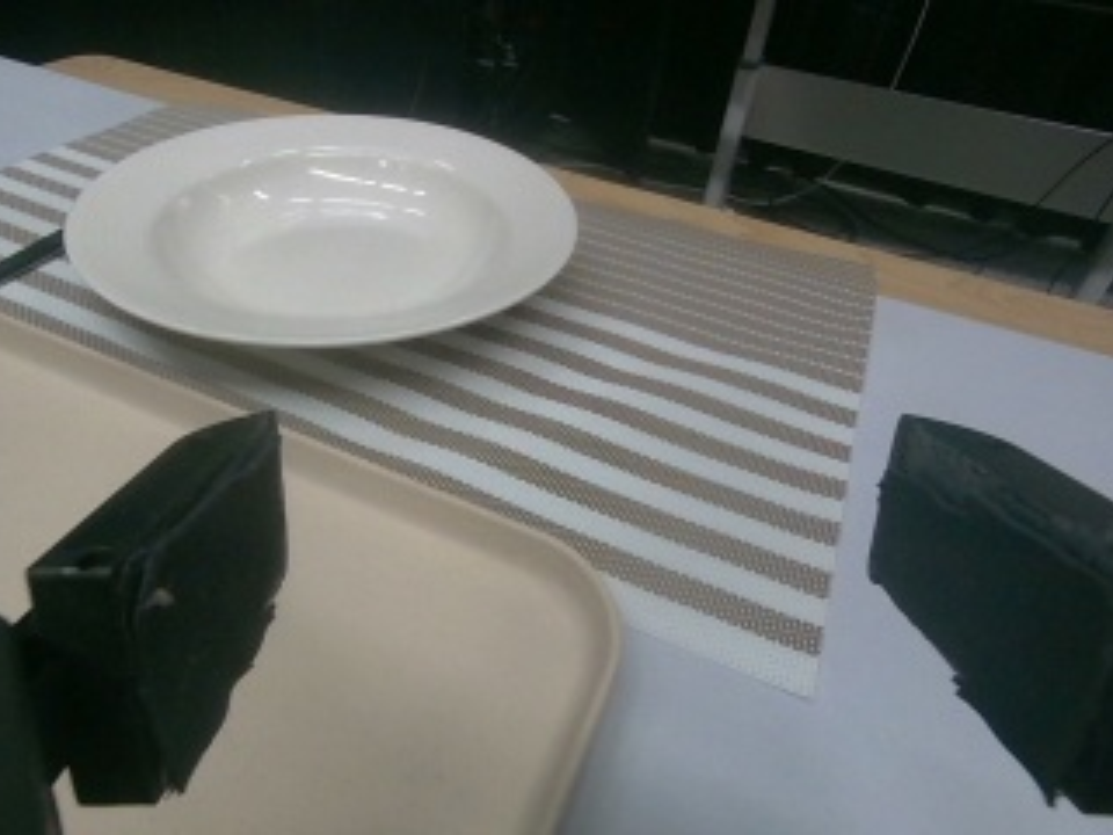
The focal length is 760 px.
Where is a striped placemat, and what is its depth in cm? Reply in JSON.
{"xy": [631, 412], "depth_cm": 29.0}
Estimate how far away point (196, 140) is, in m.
0.37
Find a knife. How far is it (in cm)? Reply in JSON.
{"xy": [46, 248], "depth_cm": 34.6}
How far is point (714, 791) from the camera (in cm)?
18.4
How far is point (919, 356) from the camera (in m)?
0.33
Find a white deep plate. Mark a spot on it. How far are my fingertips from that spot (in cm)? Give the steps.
Where the fingertips would meet: at (563, 461), depth ≈ 11.2 cm
White deep plate: at (297, 231), depth ≈ 36.7 cm
Forward = object depth - fingertip depth = 36.7 - 11.2 = 25.5 cm
Right of the fingertips ≈ -10.9 cm
Down from the fingertips ≈ -9.7 cm
Total distance = √(forward² + right² + down²) = √(25.5² + (-10.9)² + (-9.7)²) = 29.4 cm
